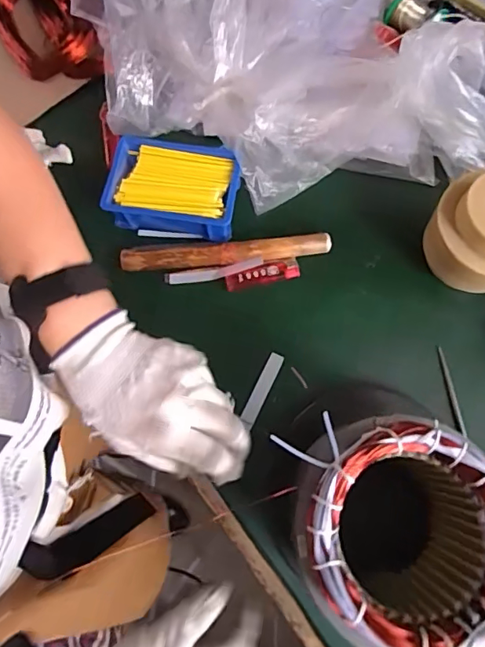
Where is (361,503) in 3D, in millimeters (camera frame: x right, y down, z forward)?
(114, 167, 493)

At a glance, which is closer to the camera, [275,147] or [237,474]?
[237,474]

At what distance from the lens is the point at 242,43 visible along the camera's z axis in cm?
48.7

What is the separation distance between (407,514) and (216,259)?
0.317m

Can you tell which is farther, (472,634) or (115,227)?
(115,227)

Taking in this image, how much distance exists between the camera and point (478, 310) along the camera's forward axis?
1.825 ft

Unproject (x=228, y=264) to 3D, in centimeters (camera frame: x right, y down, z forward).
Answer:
(-1.6, -7.1, 55.7)

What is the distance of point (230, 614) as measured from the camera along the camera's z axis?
15.58 inches

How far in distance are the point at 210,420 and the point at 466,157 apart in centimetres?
46.8

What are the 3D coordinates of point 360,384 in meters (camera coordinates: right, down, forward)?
(0.127, 0.061, 0.538)

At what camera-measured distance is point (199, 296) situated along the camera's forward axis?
22.08 inches

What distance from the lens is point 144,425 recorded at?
317 mm

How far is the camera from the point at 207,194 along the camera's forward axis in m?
0.538

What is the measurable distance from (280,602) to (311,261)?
0.347 metres

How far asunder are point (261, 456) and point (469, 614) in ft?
0.746

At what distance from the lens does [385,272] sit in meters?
0.574

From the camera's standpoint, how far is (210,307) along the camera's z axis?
55.9cm

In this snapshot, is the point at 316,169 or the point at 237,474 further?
the point at 316,169

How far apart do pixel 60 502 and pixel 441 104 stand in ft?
1.727

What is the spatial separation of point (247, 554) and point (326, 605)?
166mm

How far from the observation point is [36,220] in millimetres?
327
